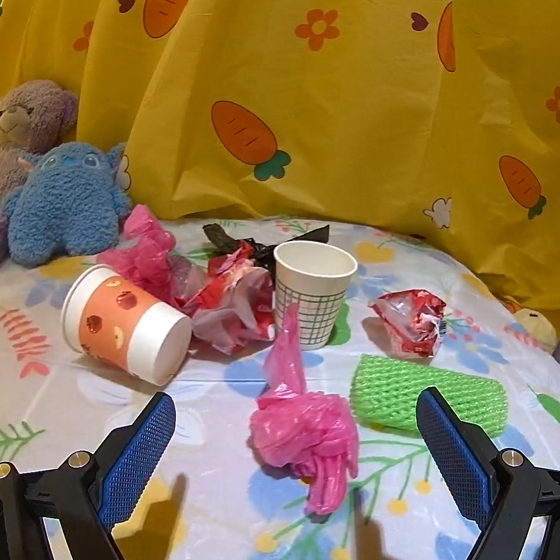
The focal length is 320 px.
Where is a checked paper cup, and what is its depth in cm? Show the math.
Location: (313, 291)
Opposite edges: (275, 279), (340, 306)
Span in pixels = sqrt((340 - 275)^2 + (306 - 279)^2) = 70 px
True span: about 5.6 cm
Distance from the camera = focal length * true span / span in pixels = 320 * 5.6 / 70 = 25.6 cm
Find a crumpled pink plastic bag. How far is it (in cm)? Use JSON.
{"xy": [303, 430], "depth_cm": 15.0}
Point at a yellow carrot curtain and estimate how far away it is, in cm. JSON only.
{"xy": [352, 136], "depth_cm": 43.0}
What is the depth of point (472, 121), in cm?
44.8
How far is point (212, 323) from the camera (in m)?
0.22
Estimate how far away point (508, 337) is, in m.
0.34
